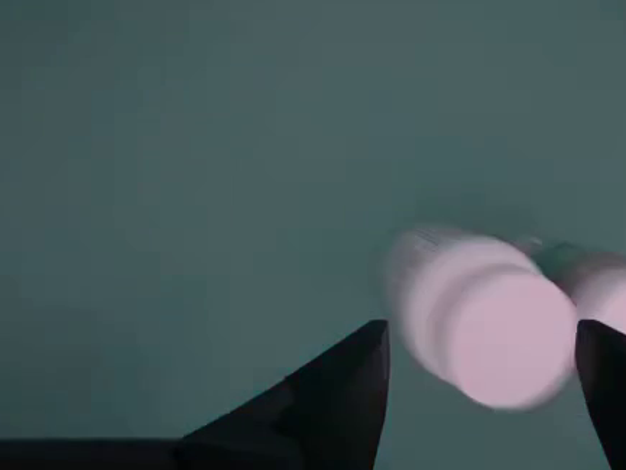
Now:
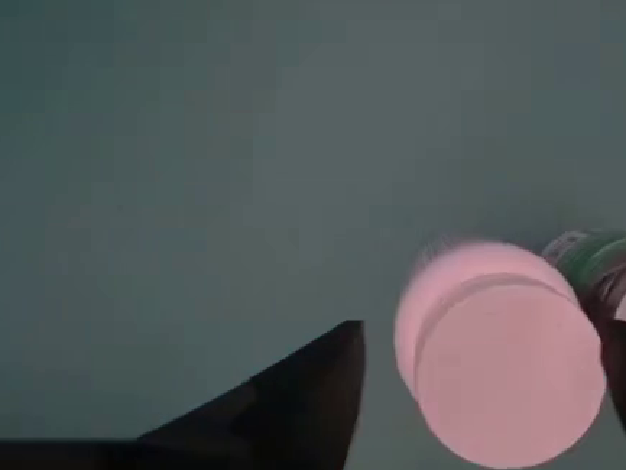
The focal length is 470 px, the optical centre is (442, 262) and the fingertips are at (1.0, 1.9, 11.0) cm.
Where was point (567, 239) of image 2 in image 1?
[529, 243]
